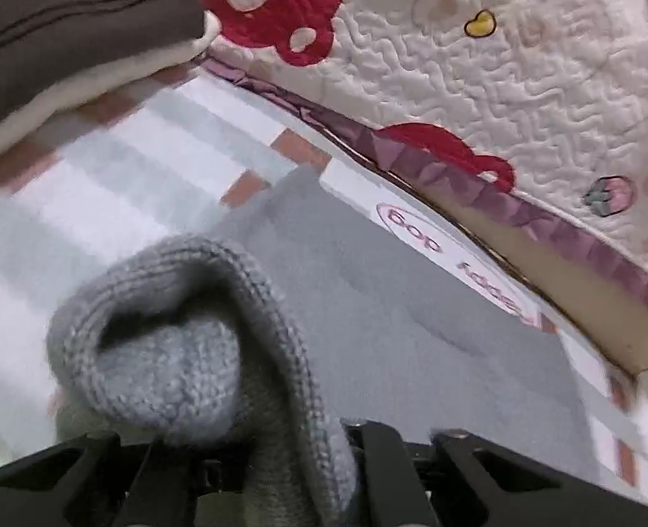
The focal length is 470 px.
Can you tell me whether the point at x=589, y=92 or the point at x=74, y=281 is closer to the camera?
The point at x=74, y=281.

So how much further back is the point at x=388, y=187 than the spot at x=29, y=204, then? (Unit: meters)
About 0.251 m.

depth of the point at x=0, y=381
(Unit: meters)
About 0.220 m.

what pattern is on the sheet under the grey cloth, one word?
striped

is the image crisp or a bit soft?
a bit soft and grainy

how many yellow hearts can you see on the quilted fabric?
just one

